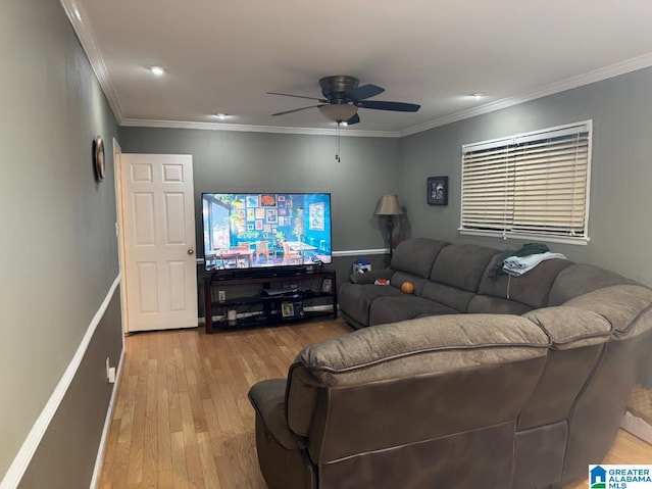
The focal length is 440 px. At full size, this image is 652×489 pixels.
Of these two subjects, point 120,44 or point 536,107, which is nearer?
point 120,44

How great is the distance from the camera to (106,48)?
2698 millimetres

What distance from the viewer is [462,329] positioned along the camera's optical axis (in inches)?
61.4

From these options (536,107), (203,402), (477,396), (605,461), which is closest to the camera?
(477,396)

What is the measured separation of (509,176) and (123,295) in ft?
13.9

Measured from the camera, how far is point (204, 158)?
5.19 metres

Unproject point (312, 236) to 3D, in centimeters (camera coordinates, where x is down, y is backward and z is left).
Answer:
(-10, -539, 16)

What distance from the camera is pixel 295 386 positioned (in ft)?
4.94

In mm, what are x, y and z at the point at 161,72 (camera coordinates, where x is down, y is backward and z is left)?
(-1249, -3175, 1196)

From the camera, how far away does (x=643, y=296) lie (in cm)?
205

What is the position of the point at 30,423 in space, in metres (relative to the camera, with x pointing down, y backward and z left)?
(0.53, -1.28, 0.87)

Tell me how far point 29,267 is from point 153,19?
158cm

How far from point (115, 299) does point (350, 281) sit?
286 centimetres

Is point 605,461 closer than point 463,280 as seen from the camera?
Yes

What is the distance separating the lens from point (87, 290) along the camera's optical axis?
2.31 metres

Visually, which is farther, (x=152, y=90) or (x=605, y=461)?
(x=152, y=90)

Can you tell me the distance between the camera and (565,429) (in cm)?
194

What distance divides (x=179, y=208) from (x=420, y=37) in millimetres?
3379

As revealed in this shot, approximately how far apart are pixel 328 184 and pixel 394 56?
2.92 metres

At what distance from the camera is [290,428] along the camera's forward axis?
160 cm

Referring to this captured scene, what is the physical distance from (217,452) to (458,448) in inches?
60.3

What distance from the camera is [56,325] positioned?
1638 mm

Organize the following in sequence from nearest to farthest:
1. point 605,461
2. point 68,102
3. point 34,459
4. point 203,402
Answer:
point 34,459
point 68,102
point 605,461
point 203,402
